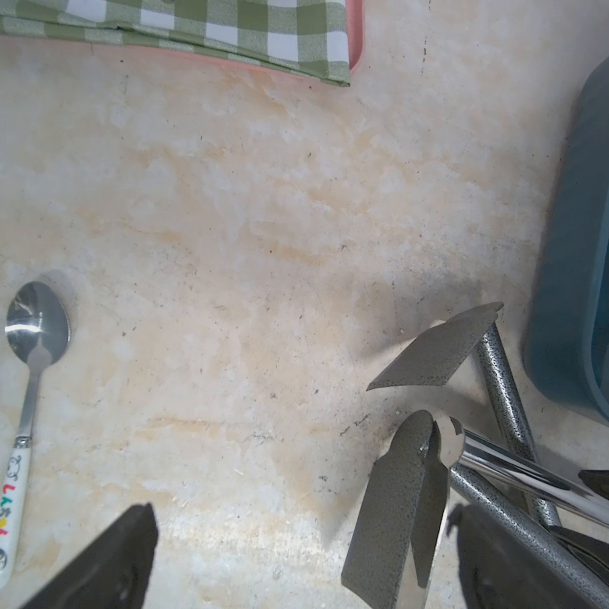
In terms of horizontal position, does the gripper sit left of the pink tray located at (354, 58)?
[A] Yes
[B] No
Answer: [A] Yes
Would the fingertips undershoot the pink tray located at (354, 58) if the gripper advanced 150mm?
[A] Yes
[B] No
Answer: [A] Yes
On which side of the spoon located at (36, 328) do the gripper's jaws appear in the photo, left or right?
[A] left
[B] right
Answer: [B] right
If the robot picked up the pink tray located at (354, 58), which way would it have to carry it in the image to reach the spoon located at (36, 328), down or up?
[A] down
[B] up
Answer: [A] down
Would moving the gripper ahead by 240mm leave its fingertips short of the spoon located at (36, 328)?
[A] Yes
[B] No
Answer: [B] No
